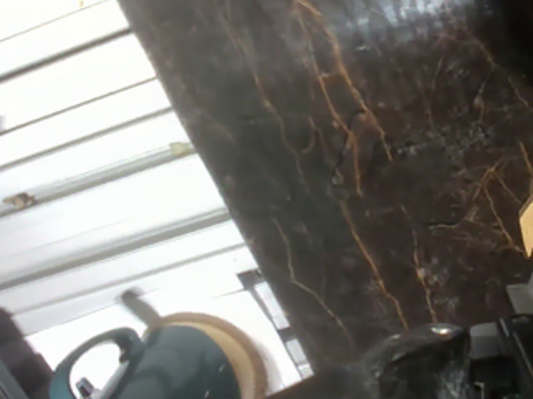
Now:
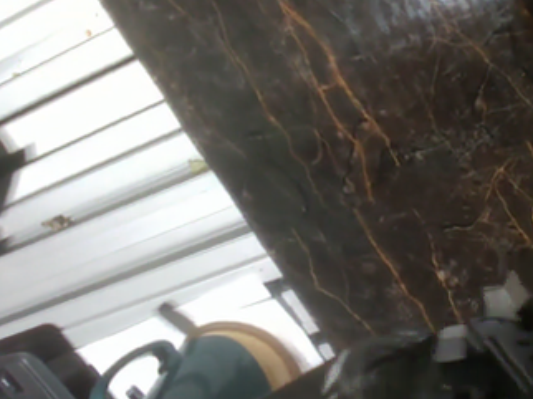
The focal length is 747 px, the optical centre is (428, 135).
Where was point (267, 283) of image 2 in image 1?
[240, 274]
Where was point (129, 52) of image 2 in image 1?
[125, 25]
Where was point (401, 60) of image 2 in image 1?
[405, 53]
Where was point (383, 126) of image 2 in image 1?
[379, 119]
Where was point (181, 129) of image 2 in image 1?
[169, 109]
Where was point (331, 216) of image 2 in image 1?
[317, 207]
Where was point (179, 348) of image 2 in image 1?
[142, 337]
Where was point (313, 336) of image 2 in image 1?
[282, 332]
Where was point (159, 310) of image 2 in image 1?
[122, 298]
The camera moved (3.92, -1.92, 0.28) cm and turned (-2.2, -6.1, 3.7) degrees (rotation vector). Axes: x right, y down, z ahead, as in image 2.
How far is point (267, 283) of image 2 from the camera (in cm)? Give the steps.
Match in image 1: (240, 274)
Lens distortion: small
Without the rotation = (240, 274) rotated by (2.2, 6.1, -3.7) degrees = (332, 251)
Shift in x = 332 - 267 = 65 px
Pixels from centre = 332 - 428 = -96 px
Depth = (focal length * move right - pixels from centre * move ahead) / shift = (747 * 3.92 - (-96) * 0.28) / 65 = (2928.24 - (-26.88)) / 65 = 2955.12 / 65 = 45.5 cm
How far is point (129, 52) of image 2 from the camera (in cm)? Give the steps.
Match in image 1: (125, 25)
Lens distortion: small
Without the rotation = (125, 25) rotated by (2.2, 6.1, -3.7) degrees = (206, 17)
Shift in x = 206 - 129 = 77 px
Pixels from centre = 206 - 428 = -222 px
Depth = (focal length * move right - pixels from centre * move ahead) / shift = (747 * 3.92 - (-222) * 0.28) / 77 = (2928.24 - (-62.16)) / 77 = 2990.4 / 77 = 38.8 cm
